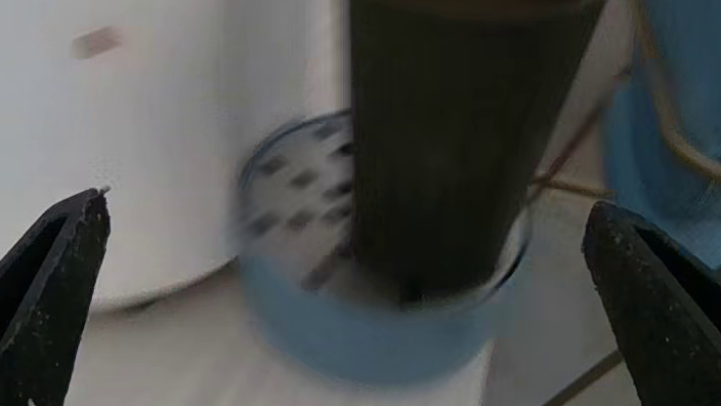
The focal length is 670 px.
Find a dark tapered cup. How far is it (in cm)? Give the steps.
Location: (464, 97)
Endpoints: (350, 105), (566, 101)
Apparent size = √((566 − 350)² + (105 − 101)²) = 216 px
Real size ≈ 6.6 cm
Distance from the camera = focal length × real size / apparent size = 670 × 6.6 / 216 = 20.5 cm
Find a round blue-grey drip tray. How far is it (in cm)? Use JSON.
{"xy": [337, 343], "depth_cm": 27.3}
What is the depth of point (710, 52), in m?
0.64
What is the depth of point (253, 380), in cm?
28.7
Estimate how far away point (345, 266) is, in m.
0.26
